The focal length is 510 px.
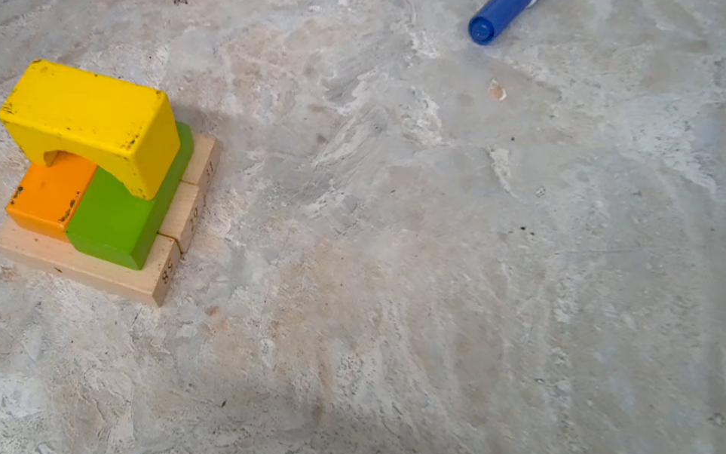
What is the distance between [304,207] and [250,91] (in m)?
0.070

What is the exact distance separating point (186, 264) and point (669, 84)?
0.783 feet

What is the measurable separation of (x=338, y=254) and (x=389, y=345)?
0.041 metres

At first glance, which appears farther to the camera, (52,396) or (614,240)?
(614,240)

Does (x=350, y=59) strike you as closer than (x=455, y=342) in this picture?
No

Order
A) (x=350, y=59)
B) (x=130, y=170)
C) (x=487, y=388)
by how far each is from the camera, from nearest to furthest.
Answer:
(x=130, y=170) < (x=487, y=388) < (x=350, y=59)

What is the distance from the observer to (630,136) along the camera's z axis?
0.268 meters

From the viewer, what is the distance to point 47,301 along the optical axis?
0.616 feet

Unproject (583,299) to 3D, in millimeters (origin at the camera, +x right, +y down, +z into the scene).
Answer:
(81, 27, 226)

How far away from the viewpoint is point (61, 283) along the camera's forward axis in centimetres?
19.2

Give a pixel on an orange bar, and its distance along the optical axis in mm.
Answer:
(49, 191), 180 mm

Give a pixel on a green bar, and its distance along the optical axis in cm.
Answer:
(118, 215), 18.0 cm

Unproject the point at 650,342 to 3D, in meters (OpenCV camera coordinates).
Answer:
(0.101, 0.041, 0.222)

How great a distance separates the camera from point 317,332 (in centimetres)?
20.2

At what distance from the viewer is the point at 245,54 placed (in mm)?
266

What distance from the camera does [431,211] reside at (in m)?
0.235

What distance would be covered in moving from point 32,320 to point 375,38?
0.699ft

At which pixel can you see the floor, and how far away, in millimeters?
[314,391], 191 millimeters

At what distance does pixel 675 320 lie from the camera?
0.228 m

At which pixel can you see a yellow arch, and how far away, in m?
(92, 117), 0.164 m

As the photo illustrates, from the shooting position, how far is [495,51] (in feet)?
0.935
